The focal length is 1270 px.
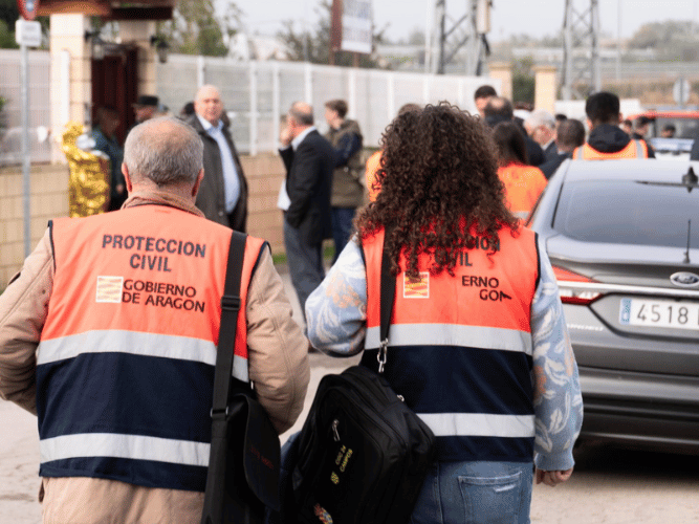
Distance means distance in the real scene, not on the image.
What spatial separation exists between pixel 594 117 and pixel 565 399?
635 cm

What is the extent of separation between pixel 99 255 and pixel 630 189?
374 centimetres

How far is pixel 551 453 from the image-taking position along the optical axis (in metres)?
3.27

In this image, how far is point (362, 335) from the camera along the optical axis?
321 centimetres

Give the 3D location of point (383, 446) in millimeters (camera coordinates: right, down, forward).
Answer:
(77, 423, 2904)

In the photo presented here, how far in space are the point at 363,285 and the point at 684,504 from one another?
2.96m

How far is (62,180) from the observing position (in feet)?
41.0

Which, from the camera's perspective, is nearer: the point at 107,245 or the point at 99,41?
the point at 107,245

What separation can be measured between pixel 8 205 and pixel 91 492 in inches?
366

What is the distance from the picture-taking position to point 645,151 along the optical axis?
29.7 feet

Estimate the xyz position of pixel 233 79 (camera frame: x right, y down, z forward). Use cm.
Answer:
(-144, -227, 1584)

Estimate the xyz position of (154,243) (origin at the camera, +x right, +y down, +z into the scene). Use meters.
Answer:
(-0.45, -0.04, 2.94)

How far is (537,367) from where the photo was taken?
10.4 ft

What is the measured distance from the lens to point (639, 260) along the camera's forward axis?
5.28 meters

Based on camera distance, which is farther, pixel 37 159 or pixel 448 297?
pixel 37 159

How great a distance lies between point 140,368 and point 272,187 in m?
13.4

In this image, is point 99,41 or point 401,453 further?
point 99,41

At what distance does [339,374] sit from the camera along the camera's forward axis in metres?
3.16

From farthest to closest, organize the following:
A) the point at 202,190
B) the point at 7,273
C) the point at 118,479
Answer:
1. the point at 7,273
2. the point at 202,190
3. the point at 118,479

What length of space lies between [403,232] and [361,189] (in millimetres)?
8111

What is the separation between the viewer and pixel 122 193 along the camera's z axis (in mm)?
11563

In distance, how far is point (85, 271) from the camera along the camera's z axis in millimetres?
2916

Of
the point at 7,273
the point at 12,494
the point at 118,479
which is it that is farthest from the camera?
the point at 7,273
